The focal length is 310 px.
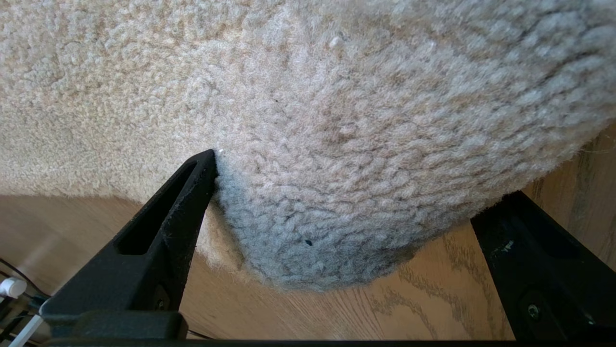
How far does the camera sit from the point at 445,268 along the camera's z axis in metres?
0.197

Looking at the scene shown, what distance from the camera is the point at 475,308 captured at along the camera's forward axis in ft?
0.737

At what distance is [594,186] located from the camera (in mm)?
122

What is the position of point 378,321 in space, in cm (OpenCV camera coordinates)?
(6.9, 13.8, 30.3)

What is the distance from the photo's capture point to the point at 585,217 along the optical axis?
13.3 centimetres

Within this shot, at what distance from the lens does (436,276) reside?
0.684ft

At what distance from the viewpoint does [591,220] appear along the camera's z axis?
0.440ft

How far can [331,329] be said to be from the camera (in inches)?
14.55

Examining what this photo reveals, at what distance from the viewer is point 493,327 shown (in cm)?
23.7

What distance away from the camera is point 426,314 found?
25.8 centimetres

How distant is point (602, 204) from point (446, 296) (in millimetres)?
125

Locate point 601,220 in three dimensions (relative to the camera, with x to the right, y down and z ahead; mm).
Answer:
(125, 17, 132)

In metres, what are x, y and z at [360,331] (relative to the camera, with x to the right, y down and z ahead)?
(0.056, 0.164, 0.336)
